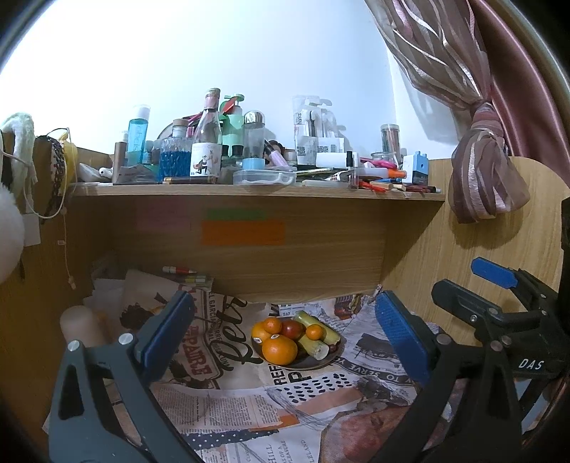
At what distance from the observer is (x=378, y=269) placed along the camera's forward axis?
636mm

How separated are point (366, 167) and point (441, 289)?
1.231ft

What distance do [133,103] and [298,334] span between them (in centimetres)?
69.9

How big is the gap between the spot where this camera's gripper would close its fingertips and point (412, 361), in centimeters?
8.5

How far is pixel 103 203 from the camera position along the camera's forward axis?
1.306ft

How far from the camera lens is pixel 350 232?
0.591 meters

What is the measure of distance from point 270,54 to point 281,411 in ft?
2.633

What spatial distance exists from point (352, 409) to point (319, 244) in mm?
412

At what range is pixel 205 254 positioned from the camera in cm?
51.7

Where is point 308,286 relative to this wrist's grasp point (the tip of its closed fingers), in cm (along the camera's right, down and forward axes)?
(6.5, 12.4, 46.3)

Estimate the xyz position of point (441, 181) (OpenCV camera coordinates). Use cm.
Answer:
(35.9, -11.1, 40.0)

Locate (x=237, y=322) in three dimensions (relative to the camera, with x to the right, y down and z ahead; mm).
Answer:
(-114, 223, 487)

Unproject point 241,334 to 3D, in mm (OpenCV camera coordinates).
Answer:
(-104, 249, 470)

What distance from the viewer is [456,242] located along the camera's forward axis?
36.2cm

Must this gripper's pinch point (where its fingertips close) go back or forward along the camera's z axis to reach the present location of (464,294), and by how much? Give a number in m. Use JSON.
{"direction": "back", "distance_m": 0.037}

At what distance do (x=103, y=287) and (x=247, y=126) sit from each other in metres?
0.461

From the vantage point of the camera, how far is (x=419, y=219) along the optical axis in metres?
0.477

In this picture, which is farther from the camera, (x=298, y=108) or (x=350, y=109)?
(x=350, y=109)

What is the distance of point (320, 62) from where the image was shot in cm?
49.8

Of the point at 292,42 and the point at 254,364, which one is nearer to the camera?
the point at 254,364

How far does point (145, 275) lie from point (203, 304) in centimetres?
13.7

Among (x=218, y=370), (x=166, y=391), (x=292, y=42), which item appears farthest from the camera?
(x=292, y=42)

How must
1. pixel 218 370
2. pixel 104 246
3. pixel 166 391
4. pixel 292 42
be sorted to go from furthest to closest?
pixel 292 42 → pixel 104 246 → pixel 218 370 → pixel 166 391

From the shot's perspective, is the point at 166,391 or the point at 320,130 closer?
the point at 166,391

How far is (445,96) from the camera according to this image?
0.296m

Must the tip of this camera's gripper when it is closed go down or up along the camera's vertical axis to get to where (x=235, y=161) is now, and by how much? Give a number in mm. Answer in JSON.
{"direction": "up", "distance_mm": 160}

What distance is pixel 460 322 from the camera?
12.79 inches
